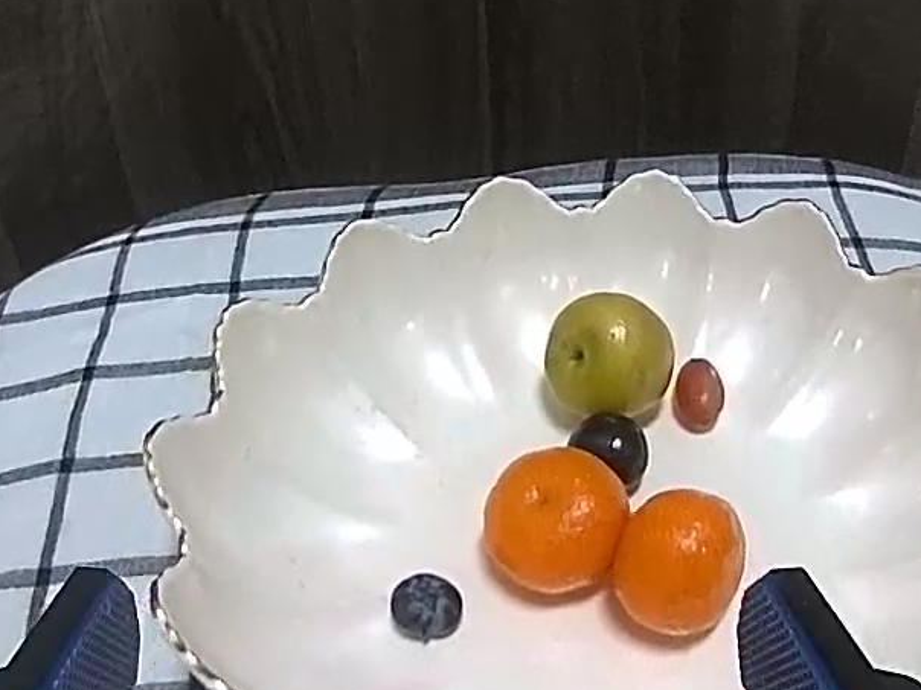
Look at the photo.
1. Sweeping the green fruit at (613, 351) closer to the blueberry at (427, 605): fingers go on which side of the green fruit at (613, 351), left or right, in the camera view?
Right
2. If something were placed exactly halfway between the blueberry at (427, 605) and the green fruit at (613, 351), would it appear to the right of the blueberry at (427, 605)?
Yes
